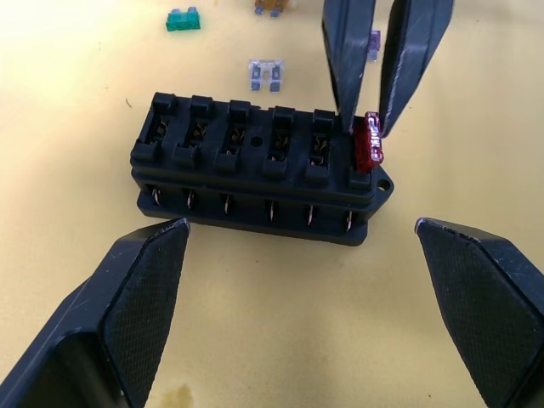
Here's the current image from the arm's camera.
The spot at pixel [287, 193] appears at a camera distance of 12.0 centimetres.
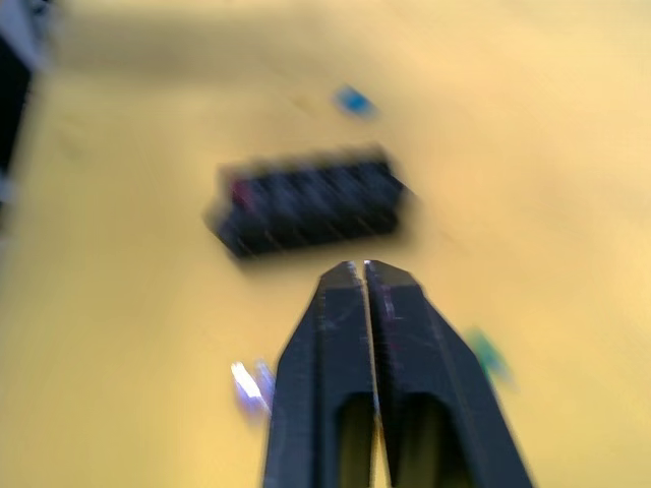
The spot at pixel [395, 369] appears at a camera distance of 6.3 centimetres.
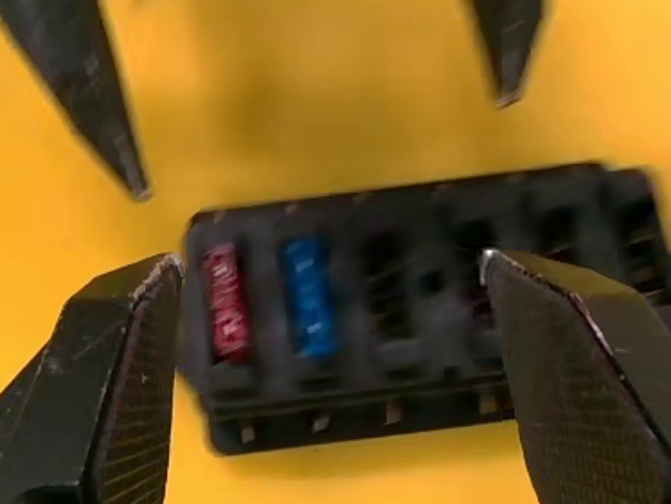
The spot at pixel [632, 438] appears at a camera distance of 6.6 centimetres.
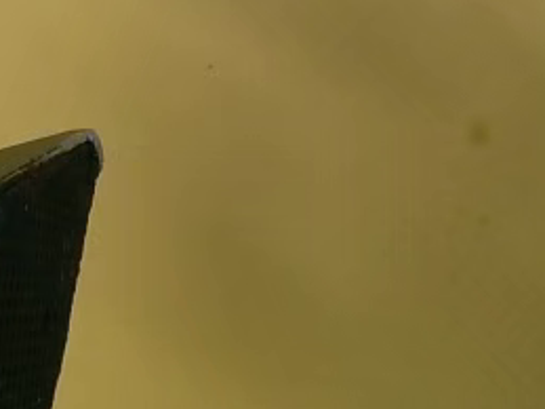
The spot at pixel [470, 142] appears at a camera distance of 16.4 centimetres.
